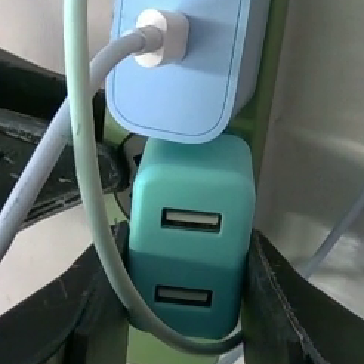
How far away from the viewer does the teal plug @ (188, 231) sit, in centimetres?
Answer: 12.9 cm
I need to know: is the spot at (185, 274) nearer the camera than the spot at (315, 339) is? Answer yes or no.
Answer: no
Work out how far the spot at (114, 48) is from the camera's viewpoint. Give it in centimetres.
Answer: 11.3 cm
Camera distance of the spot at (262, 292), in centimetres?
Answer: 10.0 cm
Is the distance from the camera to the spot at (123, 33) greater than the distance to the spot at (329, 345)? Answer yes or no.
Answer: yes
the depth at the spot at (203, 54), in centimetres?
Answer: 12.6 cm
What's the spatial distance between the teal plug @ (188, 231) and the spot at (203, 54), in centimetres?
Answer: 3.9 cm
